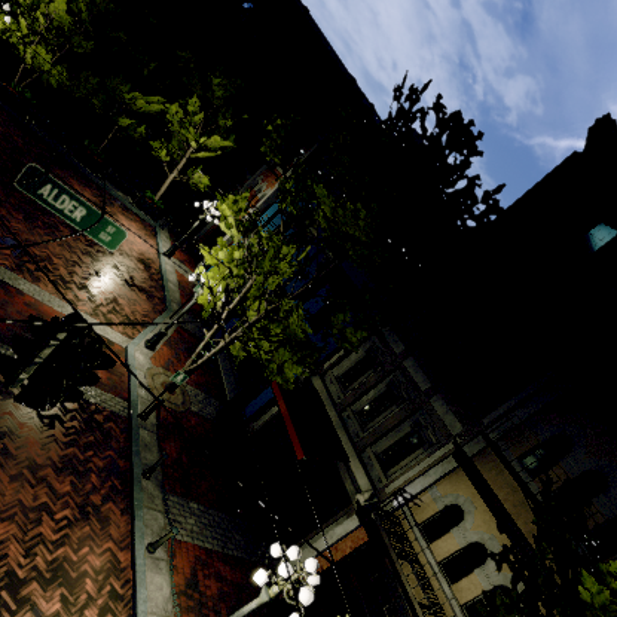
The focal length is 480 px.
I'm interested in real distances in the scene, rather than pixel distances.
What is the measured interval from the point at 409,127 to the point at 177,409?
35.0ft

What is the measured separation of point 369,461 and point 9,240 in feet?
41.3

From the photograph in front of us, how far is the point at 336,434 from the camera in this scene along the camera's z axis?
532 inches

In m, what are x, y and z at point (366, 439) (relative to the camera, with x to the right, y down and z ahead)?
(1.61, 3.74, 13.15)

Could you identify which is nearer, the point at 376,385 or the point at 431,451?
the point at 431,451

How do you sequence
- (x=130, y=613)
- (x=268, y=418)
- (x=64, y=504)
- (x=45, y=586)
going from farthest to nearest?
(x=268, y=418), (x=64, y=504), (x=130, y=613), (x=45, y=586)

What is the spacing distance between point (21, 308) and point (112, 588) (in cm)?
775

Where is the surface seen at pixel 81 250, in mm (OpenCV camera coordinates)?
(-8405, -2040, 17476)

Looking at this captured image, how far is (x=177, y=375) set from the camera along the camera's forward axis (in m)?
12.3

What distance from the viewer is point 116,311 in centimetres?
1632

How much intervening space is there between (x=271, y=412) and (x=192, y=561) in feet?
21.0

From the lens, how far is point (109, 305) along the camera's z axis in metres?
16.2

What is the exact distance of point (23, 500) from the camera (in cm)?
848

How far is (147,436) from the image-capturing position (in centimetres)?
1251

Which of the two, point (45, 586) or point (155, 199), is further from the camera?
point (155, 199)

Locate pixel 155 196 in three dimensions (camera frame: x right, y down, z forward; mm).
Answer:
(-8189, -5750, 25715)

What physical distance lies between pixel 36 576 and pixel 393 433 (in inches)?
352

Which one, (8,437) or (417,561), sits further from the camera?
(417,561)

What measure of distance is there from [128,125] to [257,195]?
23.2 ft

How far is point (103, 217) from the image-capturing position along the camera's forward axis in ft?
24.9

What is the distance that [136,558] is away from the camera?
366 inches

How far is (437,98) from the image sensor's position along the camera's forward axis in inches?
428

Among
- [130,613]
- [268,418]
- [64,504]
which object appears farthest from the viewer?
[268,418]
